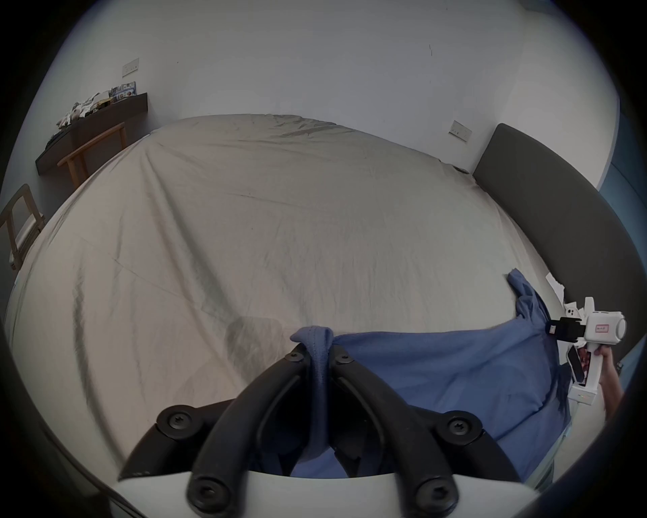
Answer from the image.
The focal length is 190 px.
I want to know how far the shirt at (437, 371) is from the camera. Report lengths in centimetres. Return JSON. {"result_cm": 16.1}
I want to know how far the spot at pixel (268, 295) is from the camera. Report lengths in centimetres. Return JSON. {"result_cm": 19.6}
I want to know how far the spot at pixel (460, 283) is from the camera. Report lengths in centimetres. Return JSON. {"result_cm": 27.4}
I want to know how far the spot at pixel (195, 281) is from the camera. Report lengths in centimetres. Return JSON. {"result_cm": 18.4}
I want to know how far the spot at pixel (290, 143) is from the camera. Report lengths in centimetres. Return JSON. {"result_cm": 52.5}
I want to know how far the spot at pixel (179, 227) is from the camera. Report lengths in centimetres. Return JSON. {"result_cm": 22.7}
